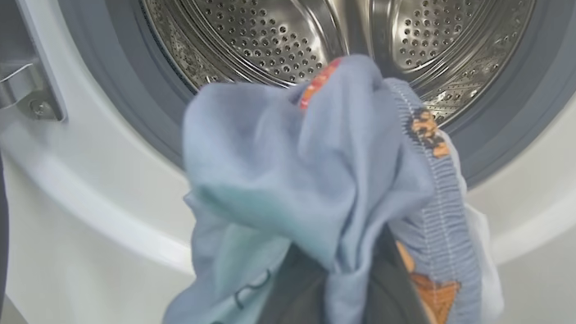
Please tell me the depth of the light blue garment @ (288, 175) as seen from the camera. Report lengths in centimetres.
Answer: The light blue garment @ (288, 175) has a depth from the camera of 8.2 centimetres.
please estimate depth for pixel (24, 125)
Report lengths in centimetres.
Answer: Pixel (24, 125) appears at a camera distance of 29.7 centimetres.
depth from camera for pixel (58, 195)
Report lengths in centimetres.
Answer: Seen from the camera, pixel (58, 195) lies at a depth of 31.6 centimetres.
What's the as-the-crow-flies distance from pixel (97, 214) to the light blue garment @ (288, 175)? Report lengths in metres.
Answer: The 3D distance between pixel (97, 214) and the light blue garment @ (288, 175) comes to 0.279 metres.
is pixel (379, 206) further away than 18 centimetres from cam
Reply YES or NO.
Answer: NO.
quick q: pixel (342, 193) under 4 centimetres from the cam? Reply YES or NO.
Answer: NO.
